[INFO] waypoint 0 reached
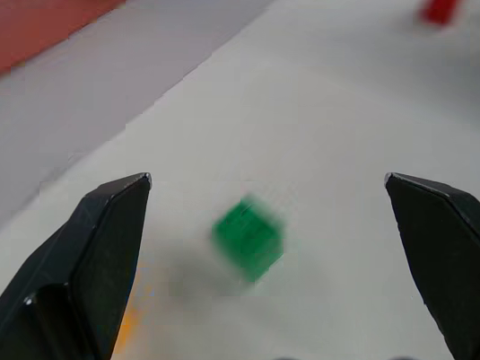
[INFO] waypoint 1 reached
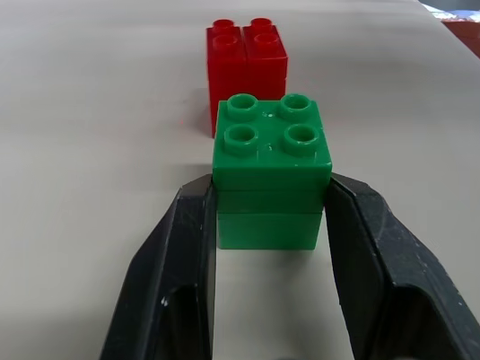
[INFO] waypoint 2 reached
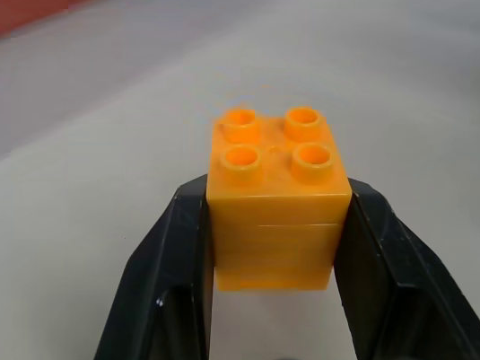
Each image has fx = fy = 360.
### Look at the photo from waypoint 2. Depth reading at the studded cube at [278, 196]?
Somewhere near 3 in.

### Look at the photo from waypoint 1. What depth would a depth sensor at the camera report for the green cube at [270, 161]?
It's about 4 in away.

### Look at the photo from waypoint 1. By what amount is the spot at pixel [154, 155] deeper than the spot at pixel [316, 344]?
Roughly 2 in farther from the camera.

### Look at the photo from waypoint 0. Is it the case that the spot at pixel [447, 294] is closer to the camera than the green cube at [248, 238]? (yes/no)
yes

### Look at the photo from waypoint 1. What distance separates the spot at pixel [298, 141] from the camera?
Around 4 in.

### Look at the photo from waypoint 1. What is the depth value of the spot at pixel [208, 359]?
3 in.

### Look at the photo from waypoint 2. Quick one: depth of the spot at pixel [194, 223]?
Estimated at 3 in.

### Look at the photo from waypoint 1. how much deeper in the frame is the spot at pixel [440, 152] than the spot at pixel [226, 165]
Around 2 in, I think.

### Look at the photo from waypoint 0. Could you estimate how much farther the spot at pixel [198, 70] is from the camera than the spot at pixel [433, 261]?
The spot at pixel [198, 70] is 11 in farther back.

